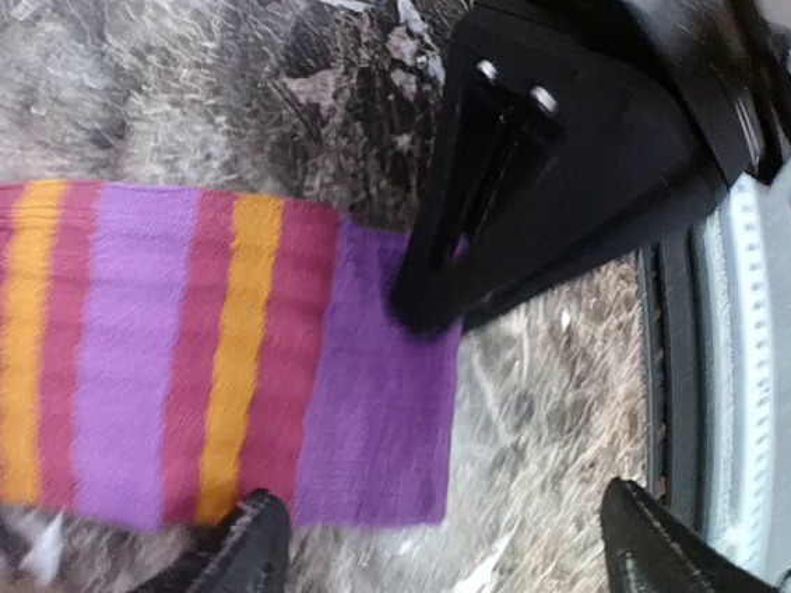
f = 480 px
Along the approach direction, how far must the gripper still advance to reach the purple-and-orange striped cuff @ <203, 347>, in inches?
0.7 inches.
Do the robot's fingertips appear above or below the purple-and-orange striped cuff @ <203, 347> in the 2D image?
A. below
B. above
A
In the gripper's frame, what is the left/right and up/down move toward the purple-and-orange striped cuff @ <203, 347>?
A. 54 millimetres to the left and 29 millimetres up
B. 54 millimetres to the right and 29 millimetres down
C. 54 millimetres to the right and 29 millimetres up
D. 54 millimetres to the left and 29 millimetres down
A
